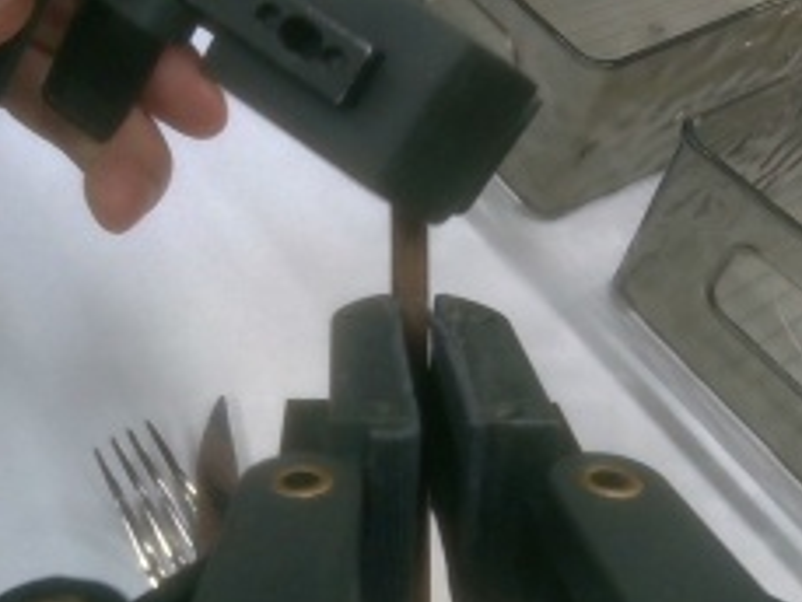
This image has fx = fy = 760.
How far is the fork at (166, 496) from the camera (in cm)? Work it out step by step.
Real size: about 2.2 cm
Edge pixels: (123, 515), (194, 485)
Size in pixels = sqrt((194 - 123)^2 + (515 - 485)^2) = 77 px
Distance from the camera = focal length * real size / size in pixels = 760 * 2.2 / 77 = 21.7 cm
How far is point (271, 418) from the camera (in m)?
0.25
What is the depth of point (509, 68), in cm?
9.6
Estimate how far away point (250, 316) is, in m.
0.27
